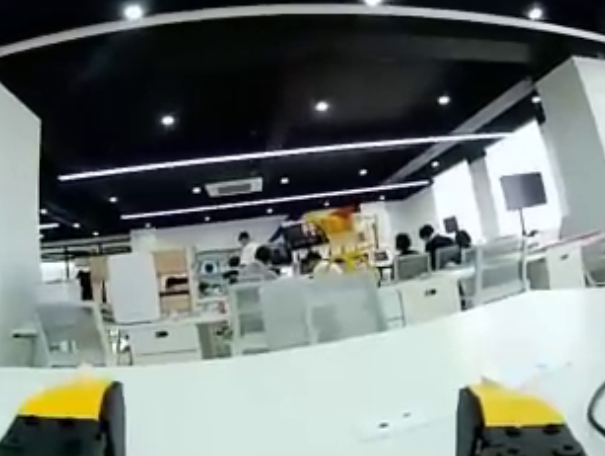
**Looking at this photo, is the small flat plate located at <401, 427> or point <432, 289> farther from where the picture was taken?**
point <432, 289>

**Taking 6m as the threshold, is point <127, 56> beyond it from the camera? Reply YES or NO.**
NO

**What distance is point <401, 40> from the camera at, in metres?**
3.42m

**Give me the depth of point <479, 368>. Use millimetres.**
544mm

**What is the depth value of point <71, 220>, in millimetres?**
5054mm

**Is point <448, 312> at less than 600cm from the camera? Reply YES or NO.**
YES

